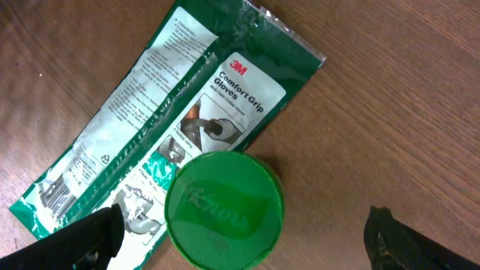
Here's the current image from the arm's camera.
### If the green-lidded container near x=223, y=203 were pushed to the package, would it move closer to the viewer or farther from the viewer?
farther

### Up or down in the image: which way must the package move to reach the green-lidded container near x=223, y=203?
down

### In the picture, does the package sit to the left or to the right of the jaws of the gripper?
left

